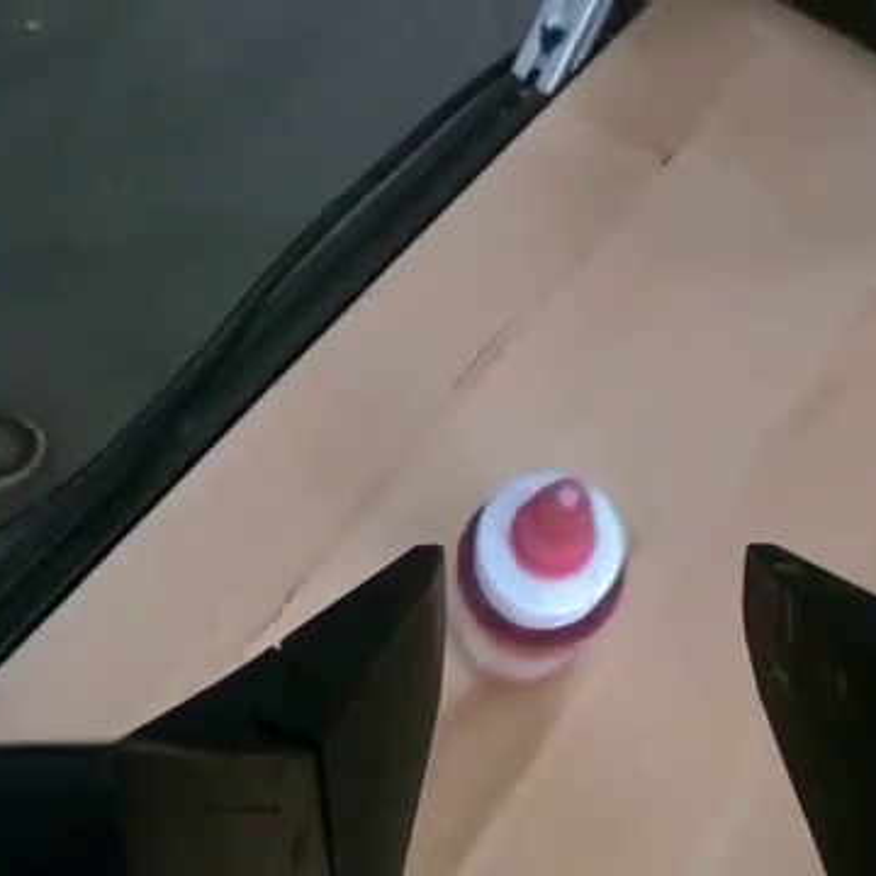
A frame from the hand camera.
Is the small red food coloring bottle left or right of the gripper, and by how much? A rough figure will do.
8 mm to the left.

